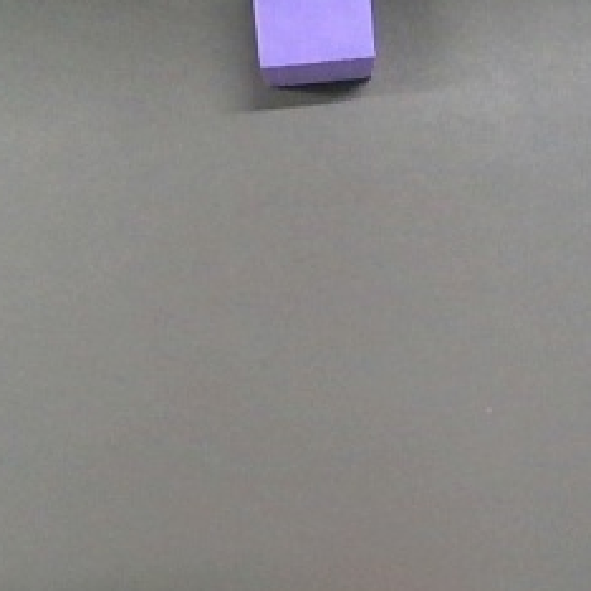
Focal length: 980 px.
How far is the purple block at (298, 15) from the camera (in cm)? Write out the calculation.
Actual size ≈ 6.0 cm
Edges: (257, 19), (370, 8)
Size in pixels = √((370 − 257)² + (19 − 8)²) = 114 px
Distance from the camera = focal length × actual size ÷ size in pixels = 980 × 6.0 ÷ 114 = 51.6 cm
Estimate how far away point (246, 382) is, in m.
0.60
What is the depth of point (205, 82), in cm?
57.3
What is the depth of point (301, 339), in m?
0.59
